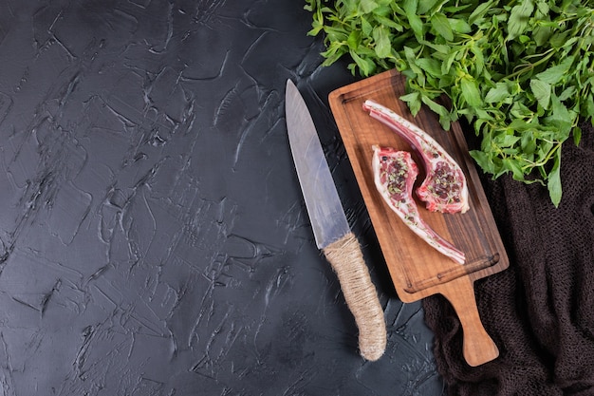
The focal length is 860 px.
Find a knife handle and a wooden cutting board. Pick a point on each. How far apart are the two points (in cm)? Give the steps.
Knife handle: pixel (359, 294), depth ≈ 92.9 cm
Wooden cutting board: pixel (454, 227), depth ≈ 93.9 cm
Gap in the image plane ≈ 12.8 cm
Depth gap = 93.9 - 92.9 = 1.0 cm
Distance = √(gap in the image plane² + depth gap²) = √(12.8² + 1.0²) = 12.8 cm
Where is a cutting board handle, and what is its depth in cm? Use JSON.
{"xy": [471, 323], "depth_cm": 92.9}
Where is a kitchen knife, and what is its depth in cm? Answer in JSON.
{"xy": [334, 226], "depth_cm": 93.5}
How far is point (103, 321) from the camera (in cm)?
94.2
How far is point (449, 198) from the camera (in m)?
0.912
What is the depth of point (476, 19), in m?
0.815
